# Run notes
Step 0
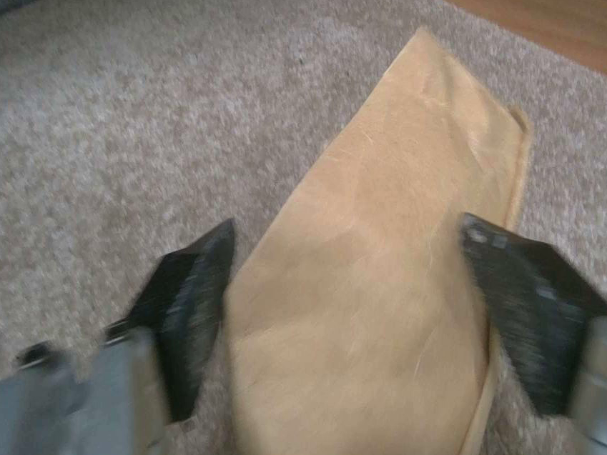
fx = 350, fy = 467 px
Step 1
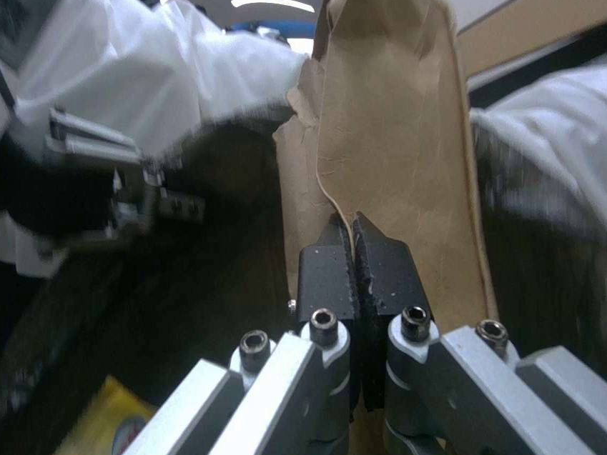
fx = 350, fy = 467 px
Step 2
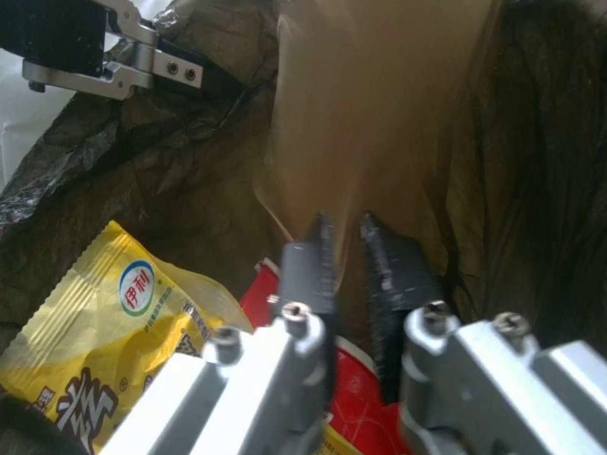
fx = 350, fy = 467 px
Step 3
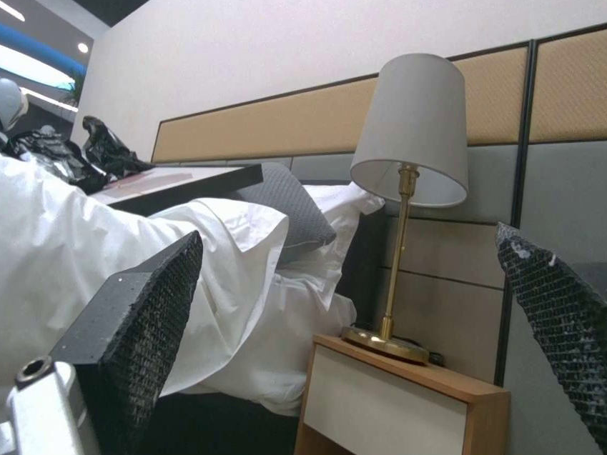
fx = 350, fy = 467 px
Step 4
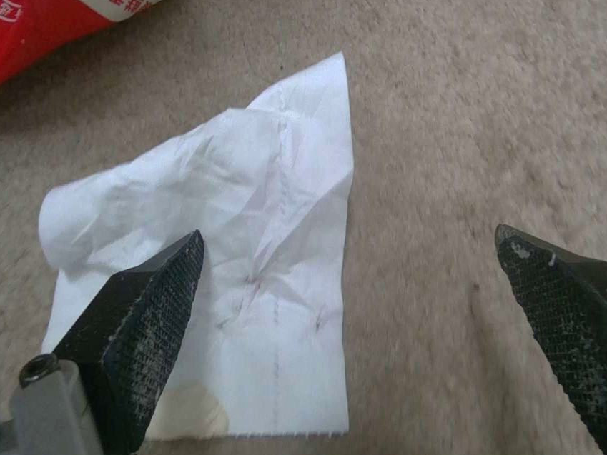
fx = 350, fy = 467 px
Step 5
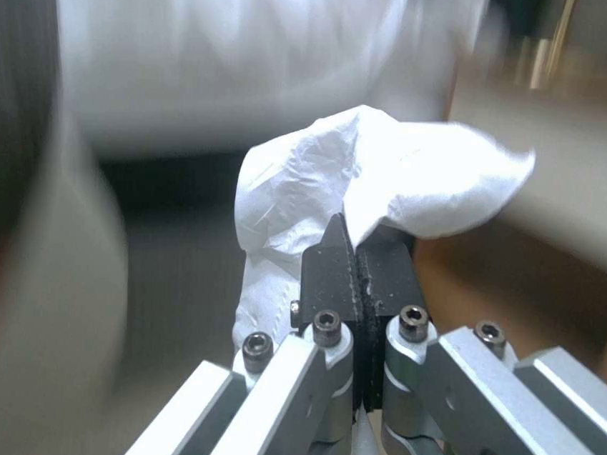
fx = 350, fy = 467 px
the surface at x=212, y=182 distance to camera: 47 centimeters
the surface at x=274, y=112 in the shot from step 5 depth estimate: 47 centimeters
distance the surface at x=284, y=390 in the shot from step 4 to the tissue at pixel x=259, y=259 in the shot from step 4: 4 centimeters
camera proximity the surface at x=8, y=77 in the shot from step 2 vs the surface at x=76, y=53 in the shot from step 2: the surface at x=76, y=53 in the shot from step 2
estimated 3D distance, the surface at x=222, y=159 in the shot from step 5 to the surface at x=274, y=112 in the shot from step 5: 8 centimeters
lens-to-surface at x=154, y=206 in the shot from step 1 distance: 22 centimeters
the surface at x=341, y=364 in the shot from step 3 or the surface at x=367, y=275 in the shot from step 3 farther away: the surface at x=367, y=275 in the shot from step 3
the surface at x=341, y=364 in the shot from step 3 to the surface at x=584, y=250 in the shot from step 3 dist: 56 centimeters
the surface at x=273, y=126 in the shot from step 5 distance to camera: 48 centimeters
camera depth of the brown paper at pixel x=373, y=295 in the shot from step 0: 14 centimeters
